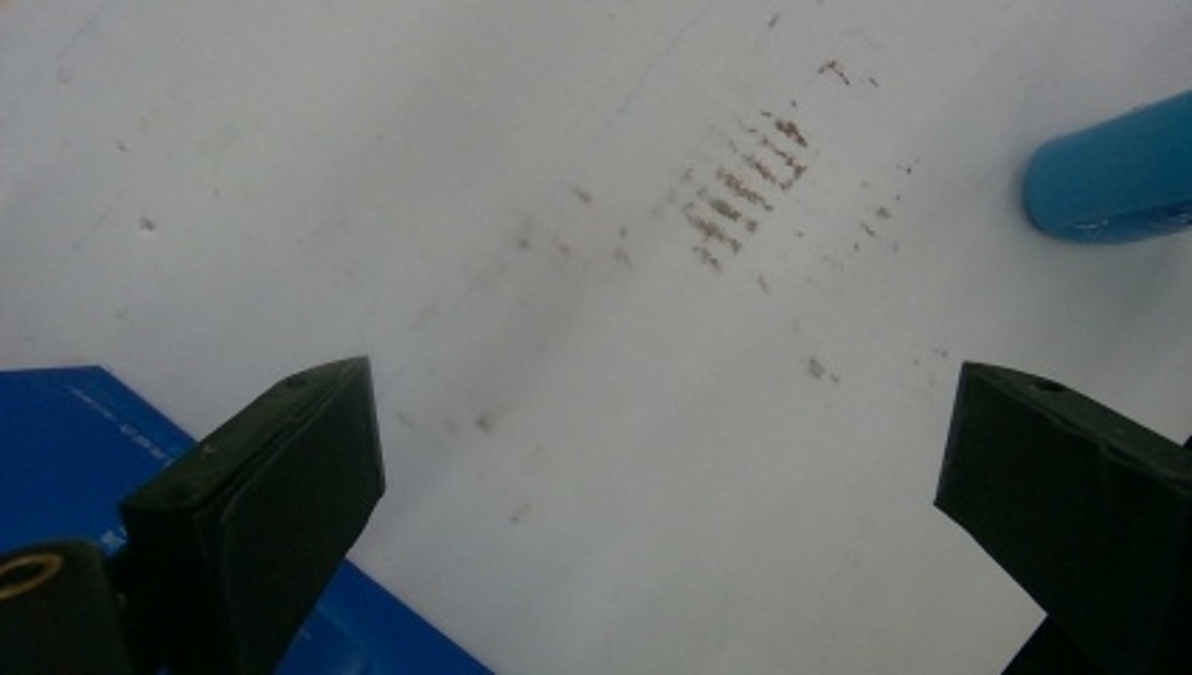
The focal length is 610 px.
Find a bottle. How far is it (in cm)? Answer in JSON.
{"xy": [1111, 170], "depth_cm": 23.0}
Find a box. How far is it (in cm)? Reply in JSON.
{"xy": [88, 423], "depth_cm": 20.4}
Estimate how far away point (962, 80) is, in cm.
27.0
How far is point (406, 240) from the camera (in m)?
0.249
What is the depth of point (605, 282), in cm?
25.7
